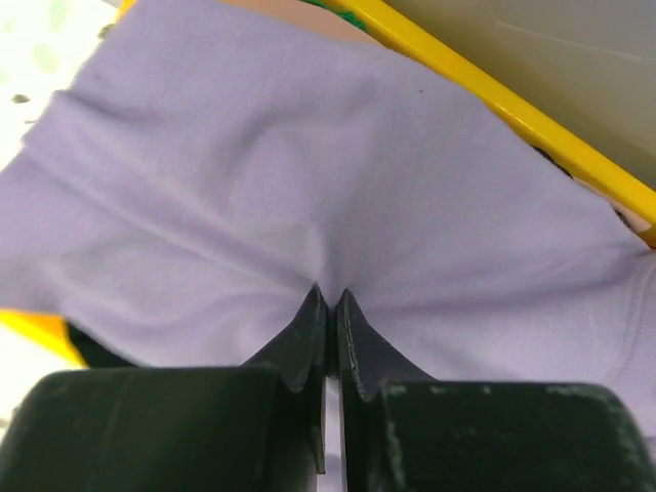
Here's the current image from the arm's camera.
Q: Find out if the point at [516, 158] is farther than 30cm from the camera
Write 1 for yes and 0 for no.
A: 0
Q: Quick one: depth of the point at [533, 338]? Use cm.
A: ~17.6cm
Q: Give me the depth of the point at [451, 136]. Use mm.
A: ~165mm
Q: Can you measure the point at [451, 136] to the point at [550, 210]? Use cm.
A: ~5.8cm
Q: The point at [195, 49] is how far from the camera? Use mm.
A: ~153mm
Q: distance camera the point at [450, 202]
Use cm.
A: ~16.9cm
